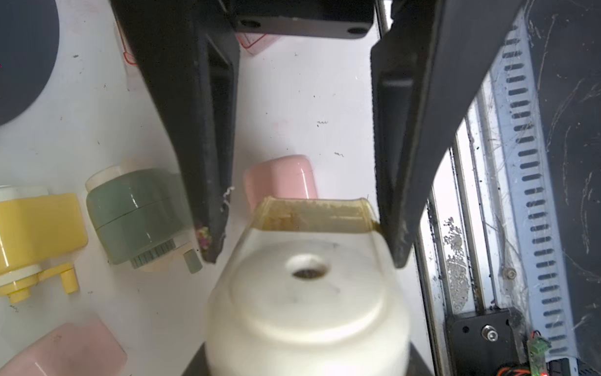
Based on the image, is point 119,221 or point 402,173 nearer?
point 402,173

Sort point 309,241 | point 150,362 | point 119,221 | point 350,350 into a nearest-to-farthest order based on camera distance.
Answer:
point 350,350 → point 309,241 → point 119,221 → point 150,362

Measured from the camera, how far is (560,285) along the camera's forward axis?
1.006ft

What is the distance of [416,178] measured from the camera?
0.09 metres

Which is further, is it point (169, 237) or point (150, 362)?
point (150, 362)

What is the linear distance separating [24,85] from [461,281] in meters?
0.44

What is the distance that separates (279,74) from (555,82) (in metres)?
0.26

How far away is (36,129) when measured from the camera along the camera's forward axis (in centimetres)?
32.7

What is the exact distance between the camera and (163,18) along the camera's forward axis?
72 mm

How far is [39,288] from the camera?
0.34 meters

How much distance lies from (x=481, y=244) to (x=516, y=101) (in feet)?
0.43

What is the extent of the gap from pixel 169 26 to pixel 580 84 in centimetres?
37.0

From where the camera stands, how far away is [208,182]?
90 millimetres

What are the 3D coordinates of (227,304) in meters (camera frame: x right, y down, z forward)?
(-0.015, 0.022, 0.069)

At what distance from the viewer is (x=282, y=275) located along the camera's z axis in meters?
0.07

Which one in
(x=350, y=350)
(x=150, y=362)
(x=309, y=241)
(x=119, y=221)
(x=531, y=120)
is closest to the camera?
(x=350, y=350)

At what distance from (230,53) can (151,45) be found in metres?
0.04

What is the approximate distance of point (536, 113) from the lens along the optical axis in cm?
29.9

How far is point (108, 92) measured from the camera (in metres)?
0.32

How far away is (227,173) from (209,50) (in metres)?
0.04

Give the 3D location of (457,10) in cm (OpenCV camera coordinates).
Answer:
(3.4, -3.6, 6.9)

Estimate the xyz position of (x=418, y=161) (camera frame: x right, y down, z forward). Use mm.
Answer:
(31, -7, 85)

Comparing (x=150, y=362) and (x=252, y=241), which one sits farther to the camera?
(x=150, y=362)
